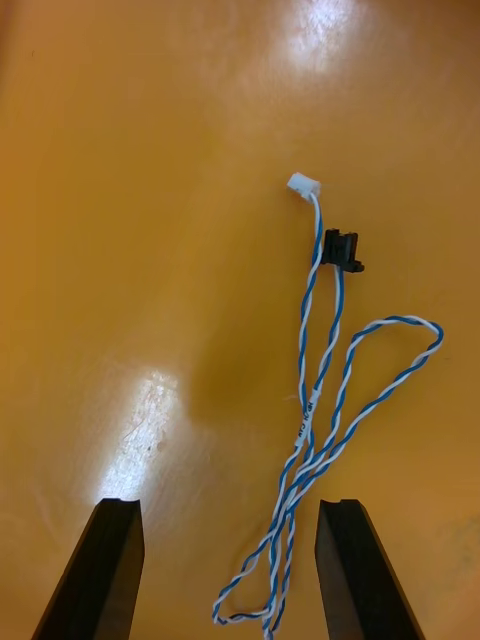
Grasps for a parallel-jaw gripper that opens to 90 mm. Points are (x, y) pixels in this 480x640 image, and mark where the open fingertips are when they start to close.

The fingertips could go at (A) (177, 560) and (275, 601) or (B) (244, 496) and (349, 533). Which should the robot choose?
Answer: A

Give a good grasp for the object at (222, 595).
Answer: [[192, 565], [258, 595]]

